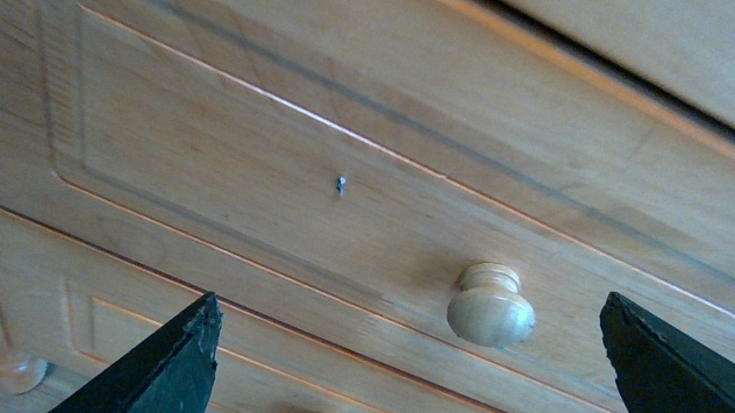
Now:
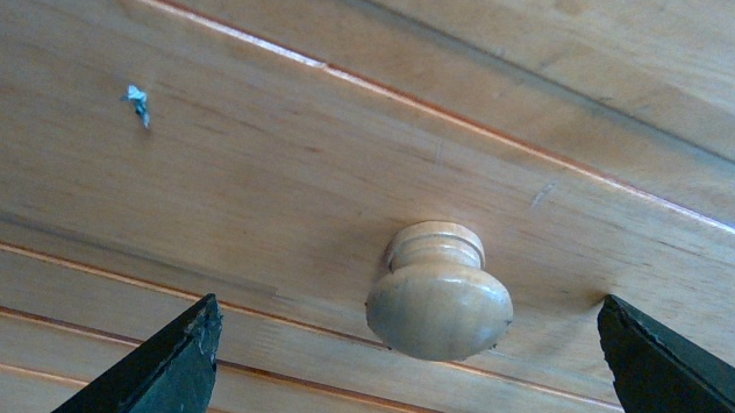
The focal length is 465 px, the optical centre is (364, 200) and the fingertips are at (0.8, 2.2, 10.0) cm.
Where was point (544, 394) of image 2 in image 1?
[555, 394]
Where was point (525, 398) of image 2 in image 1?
[540, 395]
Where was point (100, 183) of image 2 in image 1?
[298, 220]
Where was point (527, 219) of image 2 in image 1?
[548, 268]
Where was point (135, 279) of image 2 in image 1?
[291, 278]
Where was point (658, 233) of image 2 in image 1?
[629, 285]
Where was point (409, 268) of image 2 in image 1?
[477, 288]
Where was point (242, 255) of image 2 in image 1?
[368, 270]
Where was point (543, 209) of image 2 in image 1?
[558, 263]
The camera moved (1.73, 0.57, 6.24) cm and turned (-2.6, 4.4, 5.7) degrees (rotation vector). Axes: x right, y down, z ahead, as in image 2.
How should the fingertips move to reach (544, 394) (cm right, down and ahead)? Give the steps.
Same point in image 1: (555, 394)
Lens distortion: small
Without the rotation = (555, 394) rotated by (2.6, -4.4, -5.7) degrees = (528, 347)
Shift in y = 347 - 394 = -47 px
Pixels from centre = 347 - 200 = 147 px
Depth = (focal length * move down - pixels from centre * move ahead) / shift = (465 * 0.57 - 147 * 6.24) / (-47) = (265.05 - 917.28) / (-47) = -652.23 / (-47) = 13.9 cm
Right of the camera = (x - centre x) * depth / focal length = (544 - 364) * 13.9 / 465 = 5.4 cm
Down from the camera = (y - centre y) * depth / focal length = (394 - 200) * 13.9 / 465 = 5.8 cm
From the fingertips = (right, down, depth) - fingertips = (5.4, 5.8, 13.9) - (0.8, 2.2, 10.0) = (4.6, 3.6, 3.9) cm
Between the fingers? no
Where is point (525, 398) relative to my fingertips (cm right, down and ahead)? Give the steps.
Same point in image 1: (540, 395)
Lens distortion: small
Without the rotation = (540, 395) rotated by (2.6, -4.4, -5.7) degrees = (514, 350)
Shift in y = 350 - 398 = -48 px
Pixels from centre = 350 - 200 = 150 px
Depth = (focal length * move down - pixels from centre * move ahead) / shift = (465 * 0.57 - 150 * 6.24) / (-48) = (265.05 - 936) / (-48) = -670.95 / (-48) = 14.0 cm
Right of the camera = (x - centre x) * depth / focal length = (525 - 364) * 14.0 / 465 = 4.8 cm
Down from the camera = (y - centre y) * depth / focal length = (398 - 200) * 14.0 / 465 = 6.0 cm
From the fingertips = (right, down, depth) - fingertips = (4.8, 6.0, 14.0) - (0.8, 2.2, 10.0) = (4.0, 3.8, 4.0) cm
Between the fingers? no
